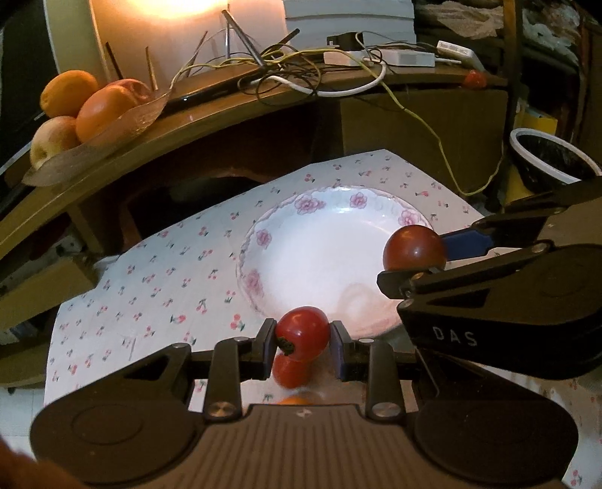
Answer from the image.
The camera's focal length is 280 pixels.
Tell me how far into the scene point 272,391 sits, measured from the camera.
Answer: 19.9 centimeters
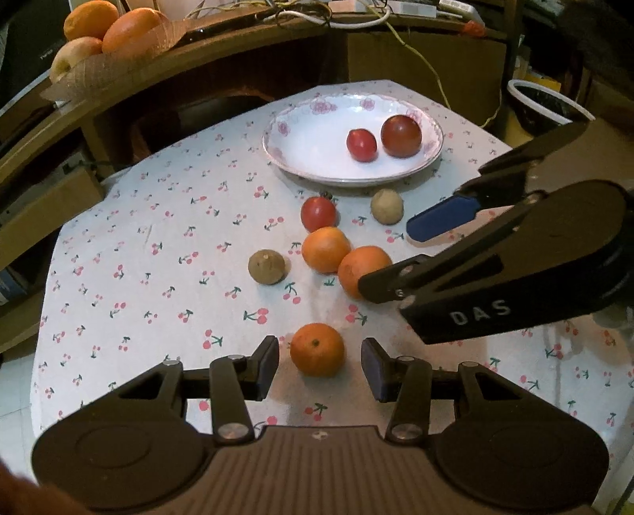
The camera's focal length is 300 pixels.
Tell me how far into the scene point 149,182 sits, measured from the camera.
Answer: 31.0 centimeters
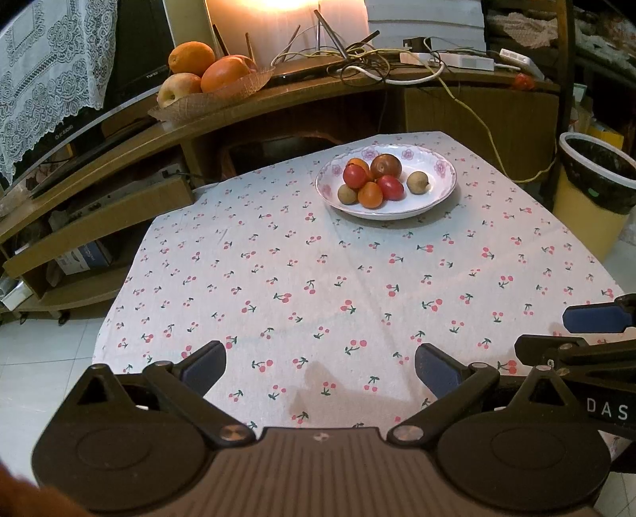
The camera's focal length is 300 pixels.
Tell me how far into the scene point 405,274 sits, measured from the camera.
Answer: 27.8 centimeters
